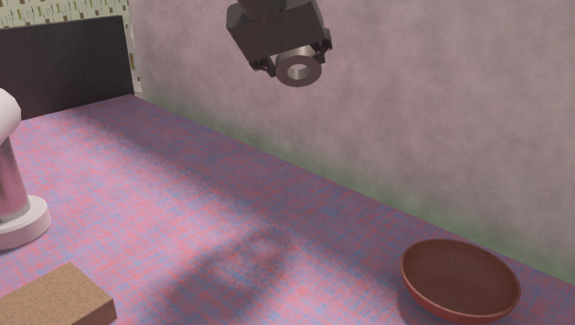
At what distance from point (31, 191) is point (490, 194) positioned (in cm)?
76.4

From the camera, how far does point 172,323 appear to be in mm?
502

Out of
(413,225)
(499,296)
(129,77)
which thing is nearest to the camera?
(499,296)

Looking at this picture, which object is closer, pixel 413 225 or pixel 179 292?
pixel 179 292

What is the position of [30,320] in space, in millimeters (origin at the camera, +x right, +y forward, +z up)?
(-276, 462, -170)

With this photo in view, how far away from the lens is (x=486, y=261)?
0.56 metres

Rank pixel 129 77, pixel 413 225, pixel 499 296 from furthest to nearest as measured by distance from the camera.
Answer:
pixel 129 77, pixel 413 225, pixel 499 296

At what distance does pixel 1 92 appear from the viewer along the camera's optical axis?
0.59 m

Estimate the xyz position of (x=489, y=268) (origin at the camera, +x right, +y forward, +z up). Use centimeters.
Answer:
(26.0, 56.0, -13.7)

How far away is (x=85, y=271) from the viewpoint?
57.8 cm

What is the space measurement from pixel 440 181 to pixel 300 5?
37.5cm

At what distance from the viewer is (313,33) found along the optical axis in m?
0.54

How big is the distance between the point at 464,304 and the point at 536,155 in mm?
228

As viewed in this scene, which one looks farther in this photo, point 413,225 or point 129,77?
point 129,77

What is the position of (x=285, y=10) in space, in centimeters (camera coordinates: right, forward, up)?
(-0.2, 50.8, 17.9)

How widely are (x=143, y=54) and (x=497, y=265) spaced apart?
1038mm

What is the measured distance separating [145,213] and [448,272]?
467 mm

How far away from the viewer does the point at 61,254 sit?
60.9 cm

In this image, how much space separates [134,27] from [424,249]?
3.253 feet

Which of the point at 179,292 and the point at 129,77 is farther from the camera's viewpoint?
the point at 129,77

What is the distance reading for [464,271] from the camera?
57.4 cm

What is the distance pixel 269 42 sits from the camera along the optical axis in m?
0.55

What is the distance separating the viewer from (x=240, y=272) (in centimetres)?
58.0
